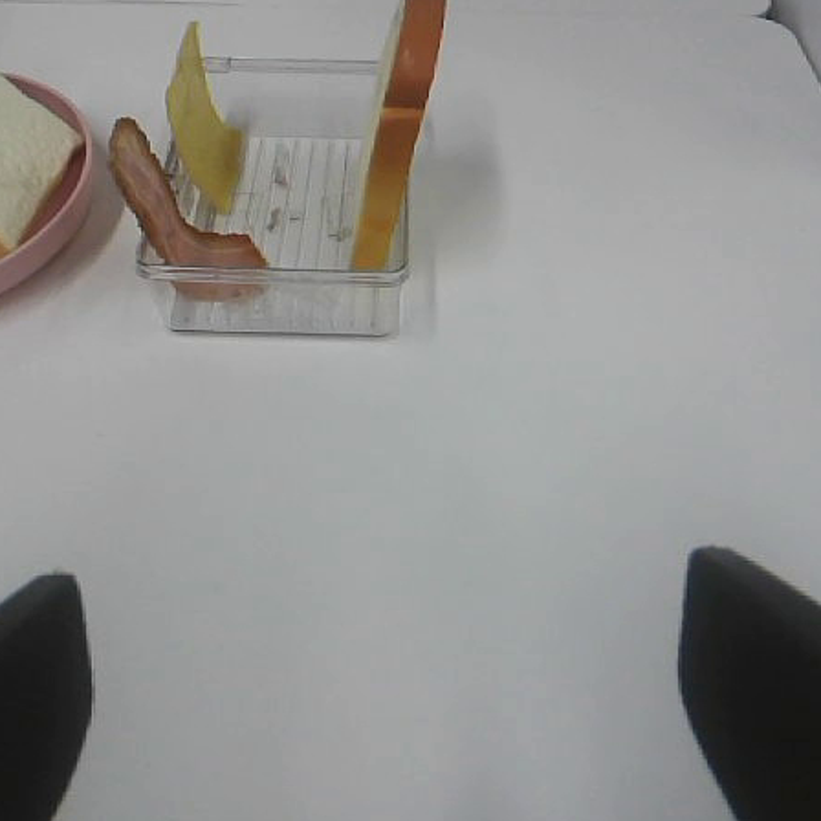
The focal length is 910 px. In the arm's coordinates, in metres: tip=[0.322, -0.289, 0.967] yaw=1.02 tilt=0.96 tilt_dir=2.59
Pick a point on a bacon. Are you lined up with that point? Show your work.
Bacon: pixel (189, 246)
Spot straight below the gripper: below the picture
Offset right in the picture ≈ -0.083 m
Offset up in the picture ≈ 0.275 m
Picture right, in the arm's axes = (cos(yaw), sin(yaw)) = (cos(1.02), sin(1.02)) = (0.523, 0.852)
Picture up, in the arm's axes = (-sin(yaw), cos(yaw)) = (-0.852, 0.523)
Move = offset right × picture right + offset up × picture up = -0.083 × (0.523, 0.852) + 0.275 × (-0.852, 0.523) = (-0.278, 0.073) m
New position = tip + move = (0.322, -0.289) + (-0.278, 0.073) = (0.044, -0.216) m
Length of the move = √((-0.278)² + 0.073²) = 0.287 m
Lined up (within 0.02 m)? 0.287 ≥ 0.02, so no
